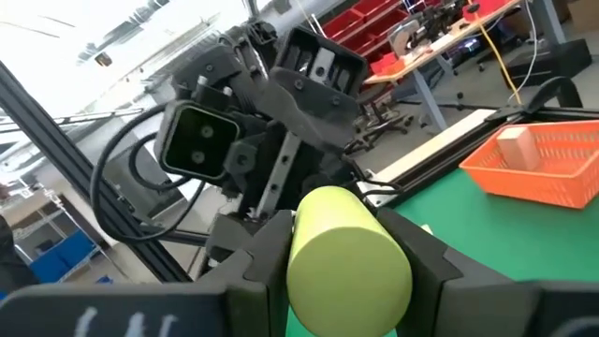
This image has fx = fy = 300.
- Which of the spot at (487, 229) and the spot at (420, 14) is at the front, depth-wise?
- The spot at (487, 229).
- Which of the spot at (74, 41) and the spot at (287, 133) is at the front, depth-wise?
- The spot at (287, 133).
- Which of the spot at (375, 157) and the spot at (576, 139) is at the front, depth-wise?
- The spot at (576, 139).
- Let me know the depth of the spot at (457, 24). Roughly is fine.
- 228 cm.
